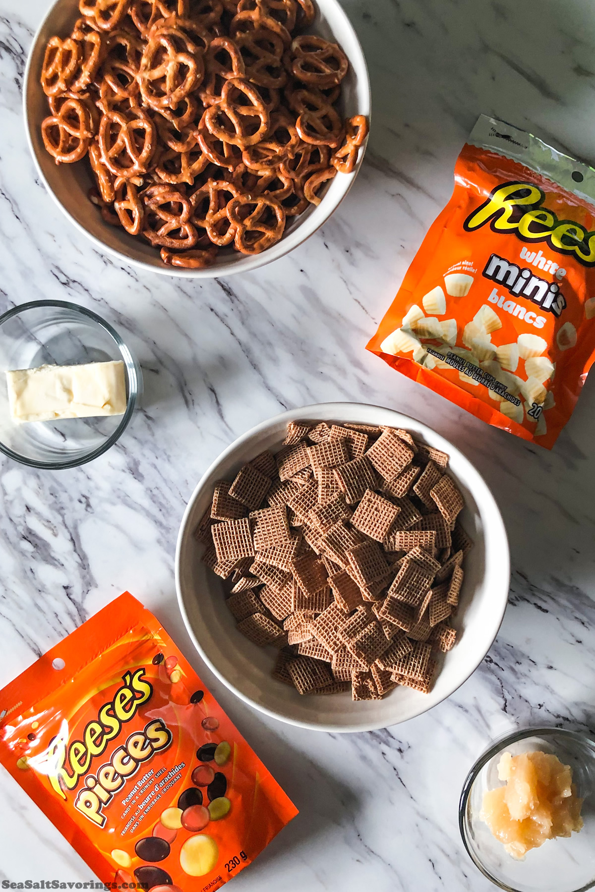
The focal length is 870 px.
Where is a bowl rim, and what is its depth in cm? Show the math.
Position in the image: (330, 415)
Endpoints: (306, 728), (359, 404)
Size in pixels = sqrt((359 - 306)^2 + (728 - 404)^2) = 328 px
Actual size: about 21.4 cm
Depth = focal length * actual size / size in pixels = 870 * 21.4 / 328 = 56.8 cm
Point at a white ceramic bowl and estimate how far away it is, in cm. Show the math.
Position in the image: (259, 662)
Endpoints: (184, 614), (507, 566)
Size in pixels = sqrt((507 - 184)^2 + (614 - 566)^2) = 327 px
Actual size: about 21.7 cm
Depth = focal length * actual size / size in pixels = 870 * 21.7 / 327 = 57.7 cm
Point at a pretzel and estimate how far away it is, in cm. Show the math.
Position in the image: (168, 69)
Endpoints: (162, 107), (175, 27)
Size in pixels = sqrt((175 - 162)^2 + (107 - 27)^2) = 81 px
Actual size: about 4.7 cm
Depth = focal length * actual size / size in pixels = 870 * 4.7 / 81 = 50.5 cm
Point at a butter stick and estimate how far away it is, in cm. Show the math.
Position in the image: (67, 392)
Endpoints: (8, 396), (125, 387)
Size in pixels = sqrt((125 - 8)^2 + (396 - 387)^2) = 117 px
Actual size: about 8.1 cm
Depth = focal length * actual size / size in pixels = 870 * 8.1 / 117 = 60.2 cm
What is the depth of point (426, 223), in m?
0.625
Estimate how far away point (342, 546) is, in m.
0.561
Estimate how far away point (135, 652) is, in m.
0.642
